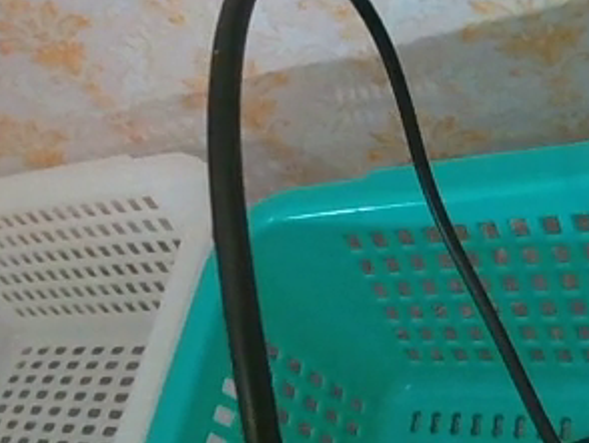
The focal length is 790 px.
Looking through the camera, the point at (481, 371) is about 32.6cm away.
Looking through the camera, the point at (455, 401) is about 33.3cm away.
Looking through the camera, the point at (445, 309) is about 30.8cm away.
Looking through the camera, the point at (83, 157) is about 44.6cm away.
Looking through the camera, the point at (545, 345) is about 30.2cm away.
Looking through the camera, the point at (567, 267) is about 27.0cm away.
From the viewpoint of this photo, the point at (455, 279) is 29.4cm away.
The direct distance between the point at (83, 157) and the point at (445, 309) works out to 23.8cm.
